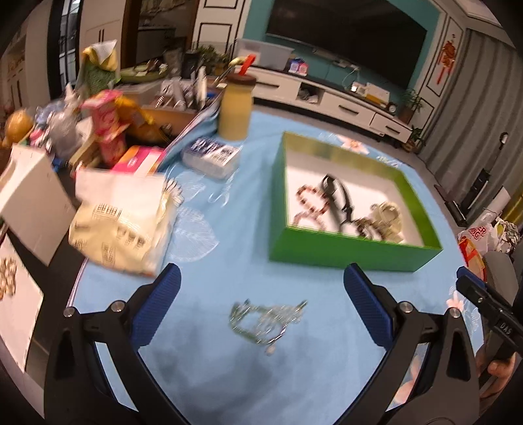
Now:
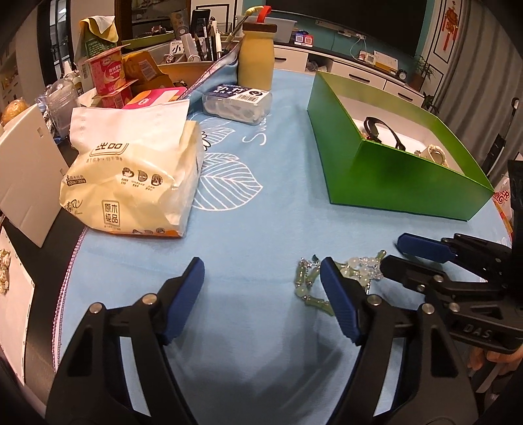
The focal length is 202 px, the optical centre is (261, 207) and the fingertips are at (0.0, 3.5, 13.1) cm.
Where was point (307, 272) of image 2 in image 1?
[239, 311]
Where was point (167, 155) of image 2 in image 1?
[148, 222]
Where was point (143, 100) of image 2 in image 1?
[131, 160]
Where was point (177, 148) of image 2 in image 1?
[155, 218]
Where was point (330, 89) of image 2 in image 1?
[283, 162]
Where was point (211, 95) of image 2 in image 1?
[189, 150]
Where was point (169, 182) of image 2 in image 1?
[149, 244]
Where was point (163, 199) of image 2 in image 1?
[145, 256]
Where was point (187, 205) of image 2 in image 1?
[162, 255]
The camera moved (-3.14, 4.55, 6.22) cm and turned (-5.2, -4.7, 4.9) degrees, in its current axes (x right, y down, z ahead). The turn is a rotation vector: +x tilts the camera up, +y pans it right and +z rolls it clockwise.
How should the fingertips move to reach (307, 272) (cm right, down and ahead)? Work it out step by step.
Same point in image 1: (239, 311)
Lens distortion: too large to triangulate
Depth ≈ 13.9 cm
Right of the camera ≈ 3.4 cm
Down from the camera ≈ 4.8 cm
From the fingertips = (right, down, depth) − fingertips = (3.4, 4.8, 13.9) − (0.0, 3.5, 13.1) = (3.4, 1.3, 0.8) cm
Between the fingers? maybe
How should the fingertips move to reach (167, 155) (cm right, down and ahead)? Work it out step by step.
Same point in image 1: (148, 222)
Lens distortion: too large to triangulate
Depth ≈ 12.8 cm
Right of the camera ≈ -6.7 cm
Down from the camera ≈ -3.7 cm
From the fingertips = (right, down, depth) − fingertips = (-6.7, -3.7, 12.8) − (0.0, 3.5, 13.1) = (-6.7, -7.2, -0.3) cm
Between the fingers? no
